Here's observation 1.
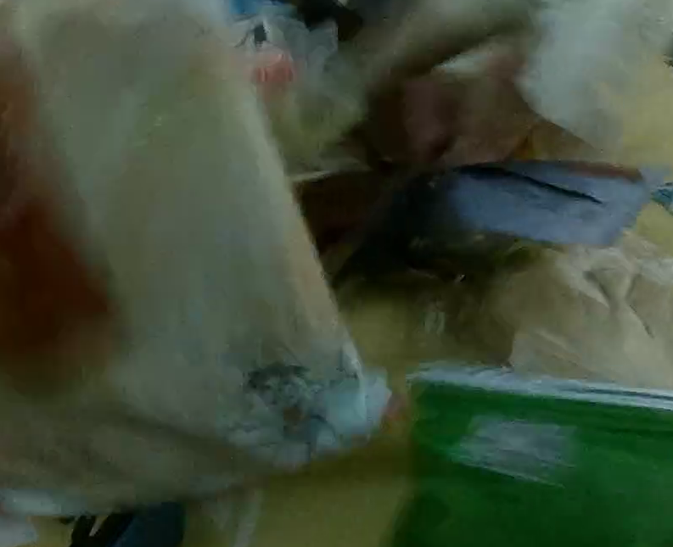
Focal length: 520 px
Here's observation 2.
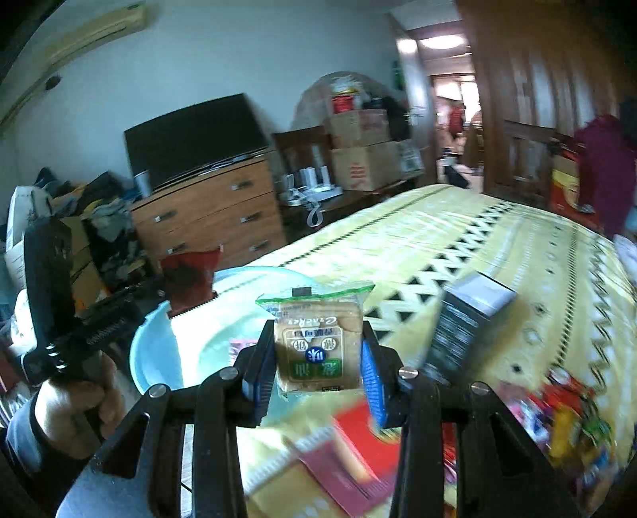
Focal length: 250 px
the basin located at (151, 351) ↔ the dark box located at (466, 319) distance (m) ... 0.498
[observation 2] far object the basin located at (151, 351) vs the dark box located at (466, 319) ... basin
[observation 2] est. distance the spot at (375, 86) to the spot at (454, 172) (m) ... 1.543
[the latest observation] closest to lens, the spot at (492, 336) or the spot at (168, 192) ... spot at (492, 336)
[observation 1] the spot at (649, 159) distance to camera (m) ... 0.157
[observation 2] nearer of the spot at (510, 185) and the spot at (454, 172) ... spot at (510, 185)
